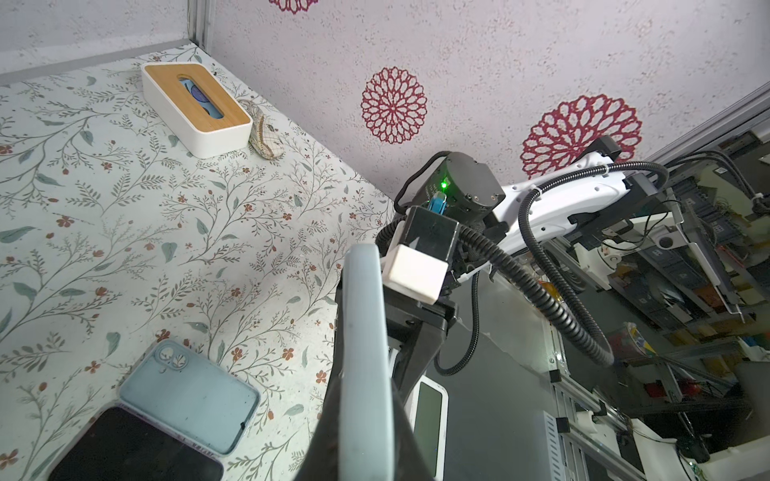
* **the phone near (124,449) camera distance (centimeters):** 29
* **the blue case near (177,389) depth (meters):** 0.34
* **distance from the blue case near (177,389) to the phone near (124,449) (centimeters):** 7
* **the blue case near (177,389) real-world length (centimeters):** 15
